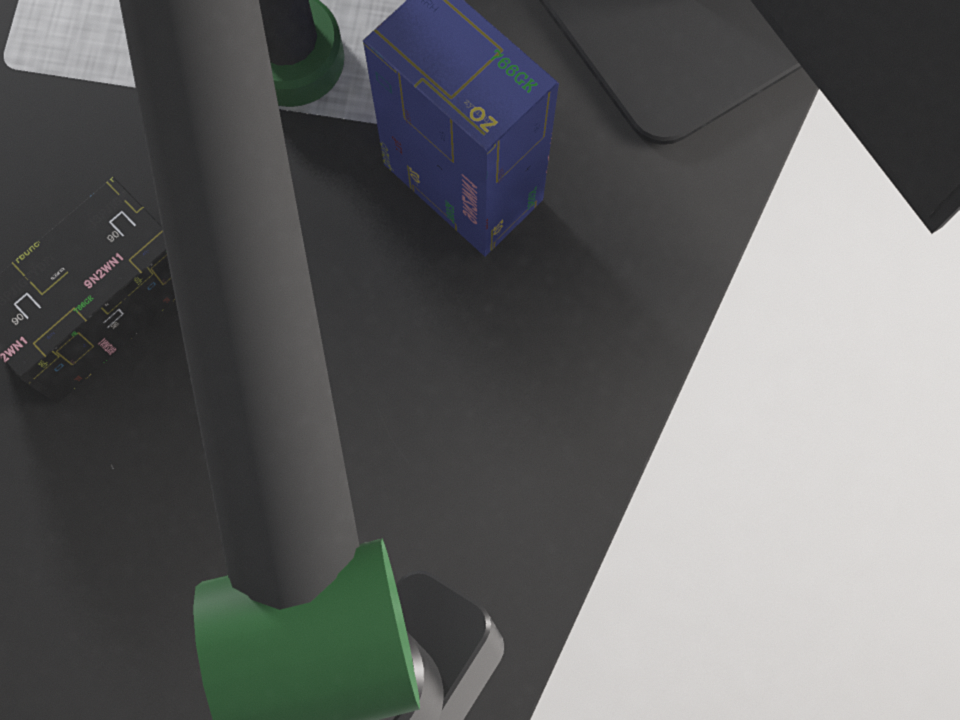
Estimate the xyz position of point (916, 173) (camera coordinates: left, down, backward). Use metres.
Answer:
(-0.258, -0.110, -0.747)

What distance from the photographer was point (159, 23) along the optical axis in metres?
0.390

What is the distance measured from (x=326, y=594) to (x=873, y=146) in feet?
1.694

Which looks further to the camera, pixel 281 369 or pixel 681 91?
pixel 681 91

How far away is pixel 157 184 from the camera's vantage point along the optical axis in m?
0.400

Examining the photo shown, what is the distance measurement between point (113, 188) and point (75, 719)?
333 mm

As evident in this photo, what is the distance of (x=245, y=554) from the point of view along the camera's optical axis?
1.305 ft

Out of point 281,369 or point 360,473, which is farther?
point 360,473

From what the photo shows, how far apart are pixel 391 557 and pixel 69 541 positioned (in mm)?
208

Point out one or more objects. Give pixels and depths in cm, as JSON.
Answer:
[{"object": "box", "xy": [461, 116], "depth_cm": 70.0}]

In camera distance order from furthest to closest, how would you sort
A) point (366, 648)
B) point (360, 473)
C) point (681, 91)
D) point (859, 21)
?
point (681, 91) → point (360, 473) → point (859, 21) → point (366, 648)

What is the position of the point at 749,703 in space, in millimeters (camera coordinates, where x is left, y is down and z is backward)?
(-354, 451, -1662)

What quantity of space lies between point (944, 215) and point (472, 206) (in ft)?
0.929

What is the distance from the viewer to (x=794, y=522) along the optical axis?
1.722 metres

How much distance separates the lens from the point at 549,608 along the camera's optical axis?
805 millimetres

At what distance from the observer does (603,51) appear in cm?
89.3

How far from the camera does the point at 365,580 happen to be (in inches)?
15.71

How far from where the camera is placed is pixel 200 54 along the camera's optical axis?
0.389m
